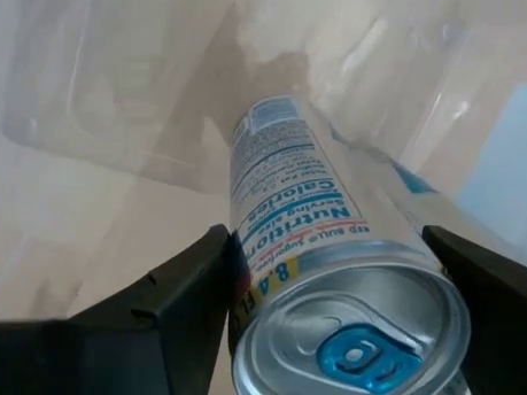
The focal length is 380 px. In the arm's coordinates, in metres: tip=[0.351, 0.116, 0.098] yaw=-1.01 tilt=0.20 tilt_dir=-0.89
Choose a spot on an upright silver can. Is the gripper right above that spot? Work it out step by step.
Upright silver can: pixel (296, 211)
Spot straight below the gripper: (330, 250)
Gap right in the picture ≈ -0.013 m
Gap up in the picture ≈ 0.019 m
Picture right, in the arm's axes = (cos(yaw), sin(yaw)) = (cos(-1.01), sin(-1.01)) = (0.532, -0.847)
Picture up, in the arm's axes = (-sin(yaw), cos(yaw)) = (0.847, 0.532)
Move = gap right × picture right + gap up × picture up = -0.013 × (0.532, -0.847) + 0.019 × (0.847, 0.532) = (0.009, 0.021) m
Target = tip + move = (0.351, 0.116) + (0.009, 0.021) = (0.360, 0.137) m
Length of the move = √(0.009² + 0.021²) = 0.023 m
Lined up (within 0.02 m)? 0.023 ≥ 0.02, so no
